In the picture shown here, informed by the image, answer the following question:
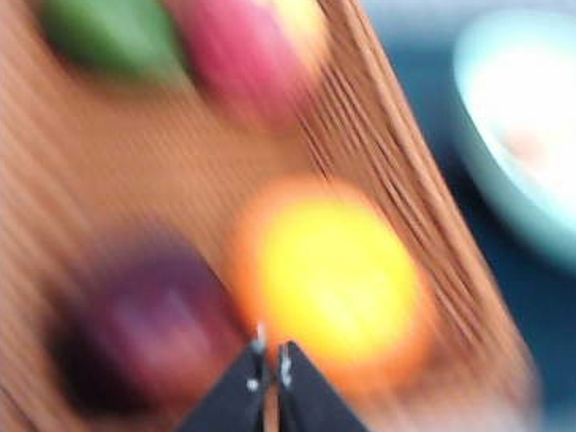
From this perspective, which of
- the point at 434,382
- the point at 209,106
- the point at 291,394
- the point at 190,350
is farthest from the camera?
the point at 209,106

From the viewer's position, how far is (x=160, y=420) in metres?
0.258

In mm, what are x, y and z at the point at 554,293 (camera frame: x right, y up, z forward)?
(142, -41, 388)

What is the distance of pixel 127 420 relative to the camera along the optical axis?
0.254 m

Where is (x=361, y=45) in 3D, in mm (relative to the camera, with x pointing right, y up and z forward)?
(39, 91, 380)

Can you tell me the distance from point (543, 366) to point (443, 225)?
9.9cm

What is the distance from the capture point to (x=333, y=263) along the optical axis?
0.913ft

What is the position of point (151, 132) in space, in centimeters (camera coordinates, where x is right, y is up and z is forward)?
(-7.3, 4.5, 38.1)

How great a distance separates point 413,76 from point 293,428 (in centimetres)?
40.6

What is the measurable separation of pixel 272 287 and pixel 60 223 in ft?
0.340

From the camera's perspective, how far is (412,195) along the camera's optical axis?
0.334m

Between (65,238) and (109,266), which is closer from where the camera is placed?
(109,266)

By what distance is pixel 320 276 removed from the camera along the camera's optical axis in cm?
27.5

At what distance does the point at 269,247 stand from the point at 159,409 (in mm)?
75

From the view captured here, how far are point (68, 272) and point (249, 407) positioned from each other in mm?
225

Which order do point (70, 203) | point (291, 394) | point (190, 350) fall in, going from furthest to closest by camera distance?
point (70, 203), point (190, 350), point (291, 394)

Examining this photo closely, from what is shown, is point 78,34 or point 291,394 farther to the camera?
point 78,34

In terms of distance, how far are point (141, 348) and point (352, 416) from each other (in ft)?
0.525

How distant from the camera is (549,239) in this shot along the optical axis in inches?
14.50

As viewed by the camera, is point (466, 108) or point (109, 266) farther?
point (466, 108)

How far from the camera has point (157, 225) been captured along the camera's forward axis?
1.139 ft

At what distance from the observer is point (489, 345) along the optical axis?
0.936 ft

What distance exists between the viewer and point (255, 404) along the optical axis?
10.2 centimetres
